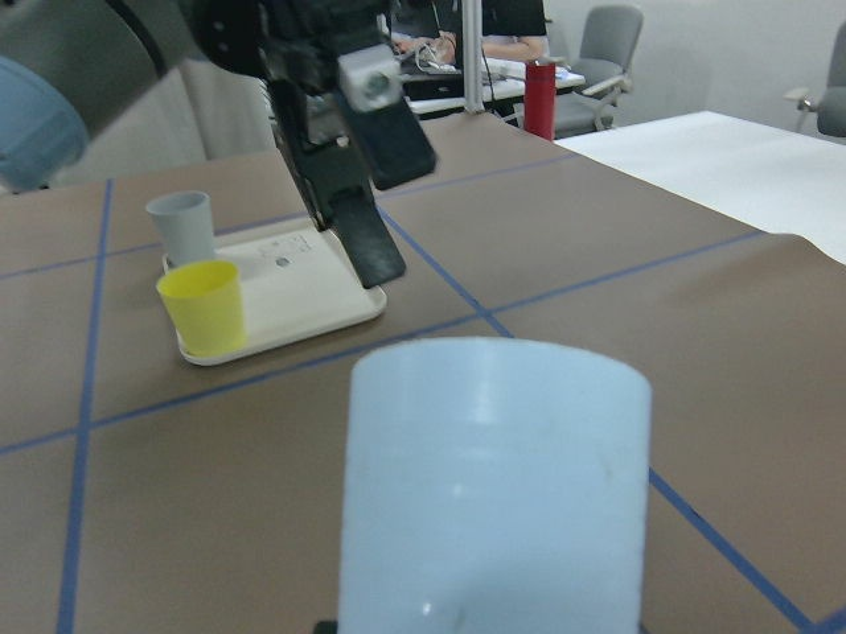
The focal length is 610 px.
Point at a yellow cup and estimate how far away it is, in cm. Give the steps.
Pixel: (201, 291)
Edge pixels: (194, 263), (209, 356)
Apparent size = √((209 − 194)² + (356 − 263)²) = 94 px
Physical size ≈ 9.6 cm
Depth = focal length × physical size / apparent size = 610 × 9.6 / 94 = 62.3 cm
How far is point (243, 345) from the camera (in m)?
0.634
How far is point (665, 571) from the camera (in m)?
0.380
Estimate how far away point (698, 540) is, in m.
0.397
